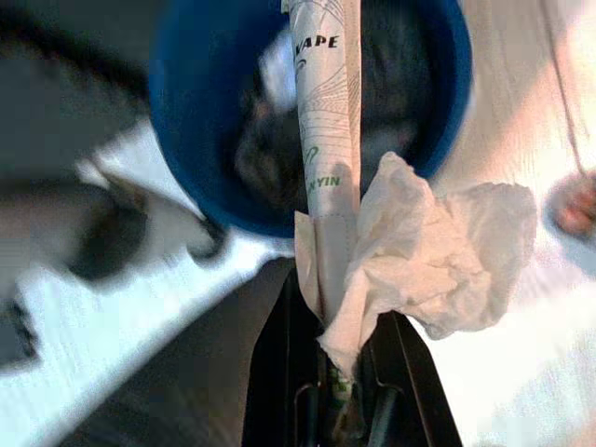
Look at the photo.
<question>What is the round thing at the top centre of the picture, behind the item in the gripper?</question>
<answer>It looks like a blue bin with some rubbish inside.</answer>
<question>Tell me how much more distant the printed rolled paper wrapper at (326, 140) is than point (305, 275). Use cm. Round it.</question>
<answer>2 cm.</answer>
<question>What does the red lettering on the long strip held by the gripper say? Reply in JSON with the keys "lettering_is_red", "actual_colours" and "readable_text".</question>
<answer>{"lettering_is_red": false, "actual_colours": ["black", "green"], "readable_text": ["VAPE", "XYIN"]}</answer>
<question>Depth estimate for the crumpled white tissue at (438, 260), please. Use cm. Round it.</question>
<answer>8 cm.</answer>
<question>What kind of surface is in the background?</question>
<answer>A pale, brightly lit floor</answer>
